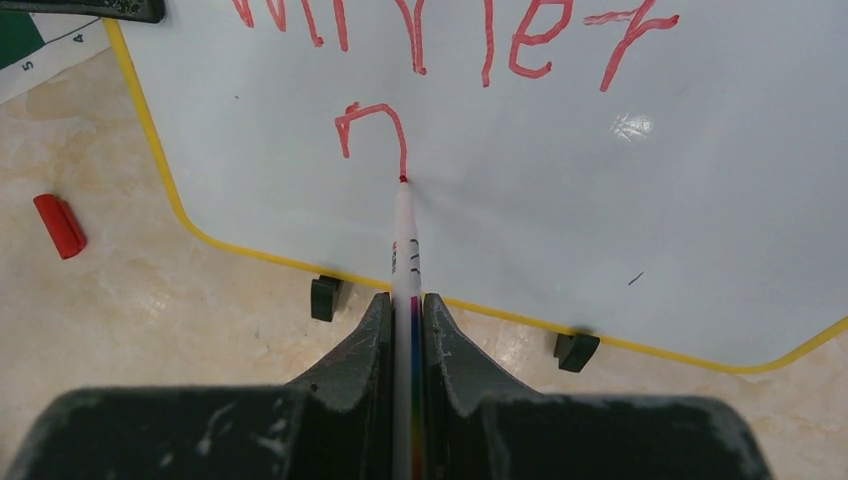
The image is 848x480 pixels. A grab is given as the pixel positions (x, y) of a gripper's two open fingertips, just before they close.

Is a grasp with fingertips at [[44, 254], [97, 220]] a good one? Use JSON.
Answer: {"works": true}

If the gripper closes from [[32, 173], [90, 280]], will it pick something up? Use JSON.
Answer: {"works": true}

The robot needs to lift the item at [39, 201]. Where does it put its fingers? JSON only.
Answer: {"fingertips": [[41, 237], [88, 213]]}

